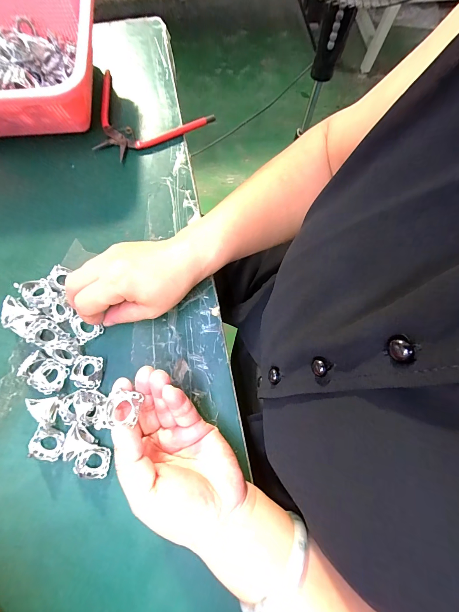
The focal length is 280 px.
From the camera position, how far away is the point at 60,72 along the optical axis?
13.09 inches

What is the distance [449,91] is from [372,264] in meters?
0.09

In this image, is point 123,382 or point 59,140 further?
point 59,140

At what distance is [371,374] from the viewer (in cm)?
13.8

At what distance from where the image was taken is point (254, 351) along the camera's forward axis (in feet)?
0.97

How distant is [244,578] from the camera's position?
0.19 metres

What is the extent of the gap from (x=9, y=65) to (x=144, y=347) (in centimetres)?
33.0

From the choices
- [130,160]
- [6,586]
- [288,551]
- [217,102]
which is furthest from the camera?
[217,102]

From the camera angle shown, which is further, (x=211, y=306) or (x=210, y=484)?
(x=211, y=306)

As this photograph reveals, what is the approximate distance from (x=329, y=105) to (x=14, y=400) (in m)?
1.74

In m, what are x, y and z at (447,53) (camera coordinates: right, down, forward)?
(0.112, -0.130, 0.146)

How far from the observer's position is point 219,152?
4.178 ft

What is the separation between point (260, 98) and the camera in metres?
1.43

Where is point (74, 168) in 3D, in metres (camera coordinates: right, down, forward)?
(-0.190, -0.168, 0.347)

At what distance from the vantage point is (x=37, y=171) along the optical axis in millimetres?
349

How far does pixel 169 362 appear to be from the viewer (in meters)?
0.28

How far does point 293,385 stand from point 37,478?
253 millimetres

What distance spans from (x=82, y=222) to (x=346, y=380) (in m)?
0.32

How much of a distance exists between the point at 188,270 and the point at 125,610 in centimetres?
28.8

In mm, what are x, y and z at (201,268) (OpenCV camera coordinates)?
(-26, -35, 264)

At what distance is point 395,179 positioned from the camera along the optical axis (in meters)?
0.16

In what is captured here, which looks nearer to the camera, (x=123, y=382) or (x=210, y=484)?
(x=210, y=484)

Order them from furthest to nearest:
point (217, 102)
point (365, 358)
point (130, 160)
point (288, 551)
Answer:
point (217, 102), point (130, 160), point (288, 551), point (365, 358)
